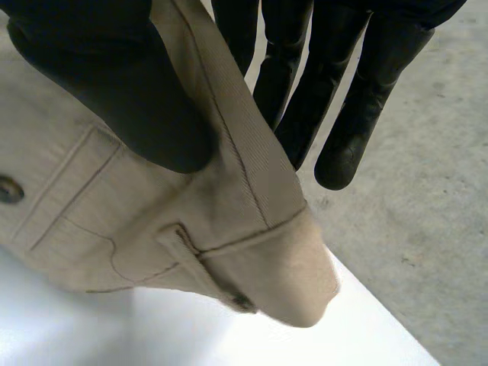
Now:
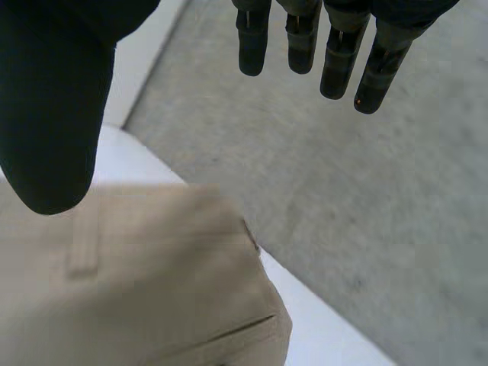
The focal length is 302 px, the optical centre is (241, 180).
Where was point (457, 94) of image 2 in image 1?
[440, 48]
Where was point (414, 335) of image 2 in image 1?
[360, 244]
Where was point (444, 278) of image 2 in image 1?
[392, 204]
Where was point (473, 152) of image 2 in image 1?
[440, 104]
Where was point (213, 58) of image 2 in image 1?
out of view
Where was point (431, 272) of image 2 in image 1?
[384, 199]
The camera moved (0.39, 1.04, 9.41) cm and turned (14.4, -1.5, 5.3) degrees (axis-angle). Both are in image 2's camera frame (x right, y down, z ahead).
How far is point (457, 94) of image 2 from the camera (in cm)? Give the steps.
In image 1: (440, 48)
Lens distortion: small
Without the rotation = (440, 48) rotated by (-14.4, 1.5, -5.3) degrees = (426, 113)
Disparity in x = 426 - 457 = -31 px
Pixels from centre = 426 - 241 = 185 px
Depth = (focal length * move right - pixels from centre * move ahead) / disparity = (302 * 0.39 - 185 * 9.41) / (-31) = (117.78 - 1740.85) / (-31) = -1623.07 / (-31) = 52.4 cm
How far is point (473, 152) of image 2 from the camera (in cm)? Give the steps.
In image 1: (440, 104)
Lens distortion: small
Without the rotation = (440, 104) rotated by (-14.4, 1.5, -5.3) degrees = (439, 163)
Disparity in x = 439 - 473 = -34 px
Pixels from centre = 439 - 241 = 198 px
Depth = (focal length * move right - pixels from centre * move ahead) / disparity = (302 * 0.39 - 198 * 9.41) / (-34) = (117.78 - 1863.18) / (-34) = -1745.4 / (-34) = 51.3 cm
